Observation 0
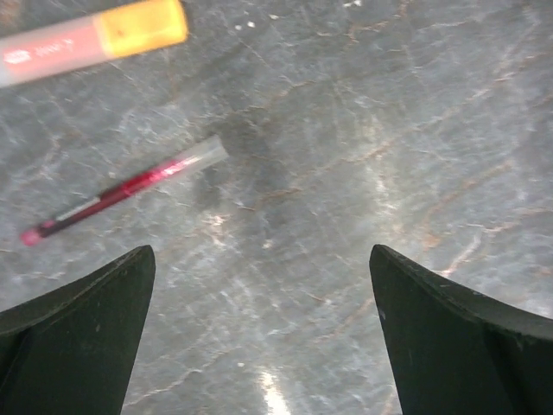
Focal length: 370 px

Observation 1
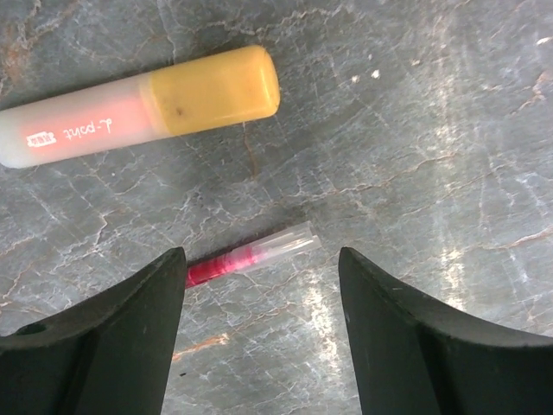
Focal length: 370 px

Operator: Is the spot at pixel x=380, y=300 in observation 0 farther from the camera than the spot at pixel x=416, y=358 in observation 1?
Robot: yes
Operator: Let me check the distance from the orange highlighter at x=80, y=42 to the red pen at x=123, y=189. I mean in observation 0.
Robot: 8 centimetres
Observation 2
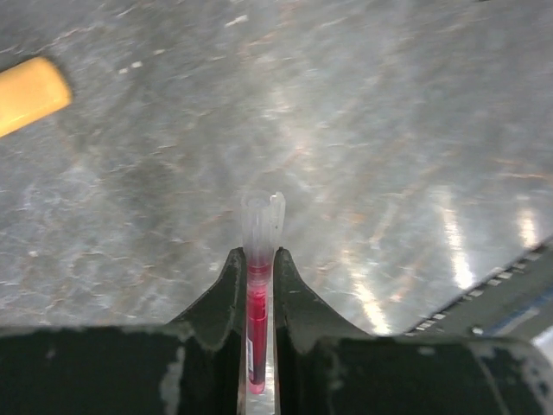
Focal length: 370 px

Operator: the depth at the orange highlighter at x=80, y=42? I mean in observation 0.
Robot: 19 centimetres
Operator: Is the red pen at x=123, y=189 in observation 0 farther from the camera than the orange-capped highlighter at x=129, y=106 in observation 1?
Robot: yes
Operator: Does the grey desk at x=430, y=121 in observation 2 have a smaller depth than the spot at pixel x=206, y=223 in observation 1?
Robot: no
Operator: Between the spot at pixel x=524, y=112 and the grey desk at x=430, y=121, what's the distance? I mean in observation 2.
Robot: 9 centimetres
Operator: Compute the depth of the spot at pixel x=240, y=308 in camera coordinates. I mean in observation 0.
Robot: 26 centimetres
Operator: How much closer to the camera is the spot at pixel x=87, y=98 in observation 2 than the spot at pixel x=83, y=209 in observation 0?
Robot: 4 centimetres
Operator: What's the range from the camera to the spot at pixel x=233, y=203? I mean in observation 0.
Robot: 24 centimetres
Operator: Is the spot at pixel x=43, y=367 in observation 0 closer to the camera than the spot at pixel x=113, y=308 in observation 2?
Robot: yes
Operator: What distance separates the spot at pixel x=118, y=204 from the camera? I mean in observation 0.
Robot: 23 centimetres
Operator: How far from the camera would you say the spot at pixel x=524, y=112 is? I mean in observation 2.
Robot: 29 centimetres
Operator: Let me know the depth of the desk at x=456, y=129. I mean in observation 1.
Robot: 14 centimetres
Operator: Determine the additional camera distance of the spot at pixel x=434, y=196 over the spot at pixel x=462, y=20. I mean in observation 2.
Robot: 5 centimetres
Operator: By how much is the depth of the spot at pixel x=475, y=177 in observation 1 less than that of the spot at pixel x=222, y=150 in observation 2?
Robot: 7 centimetres
